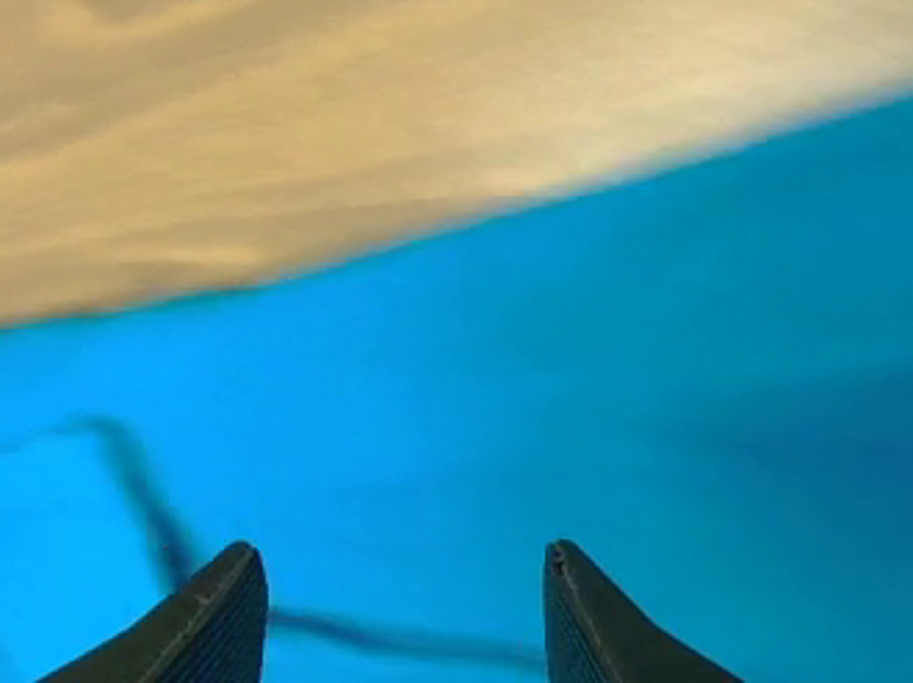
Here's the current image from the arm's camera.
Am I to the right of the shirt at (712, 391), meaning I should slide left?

no

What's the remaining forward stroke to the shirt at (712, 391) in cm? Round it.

5 centimeters

